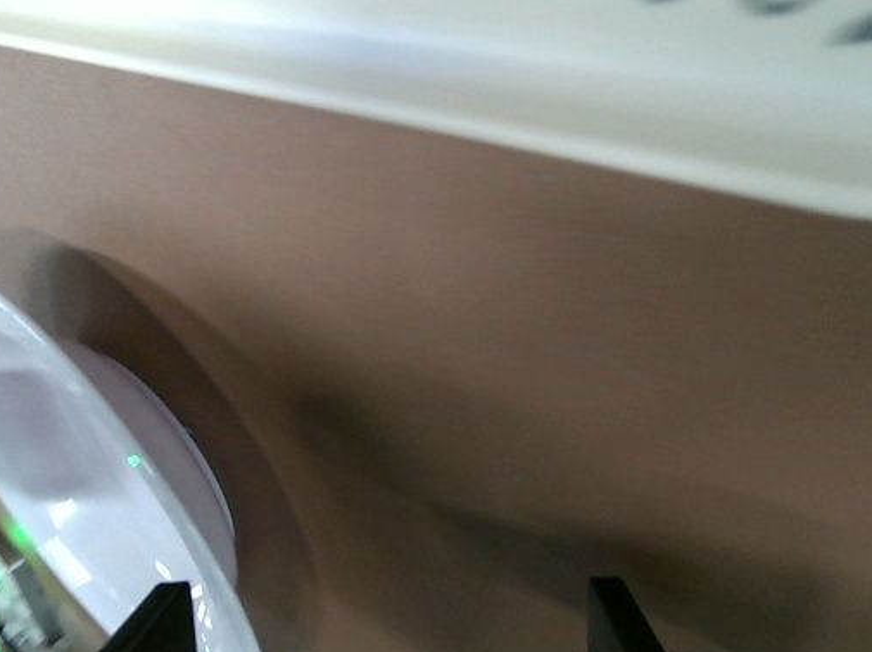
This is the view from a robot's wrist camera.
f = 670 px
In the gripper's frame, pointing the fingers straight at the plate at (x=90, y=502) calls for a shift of 15.3 cm left and 3.3 cm down.
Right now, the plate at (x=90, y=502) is 21.8 cm from the gripper tips.
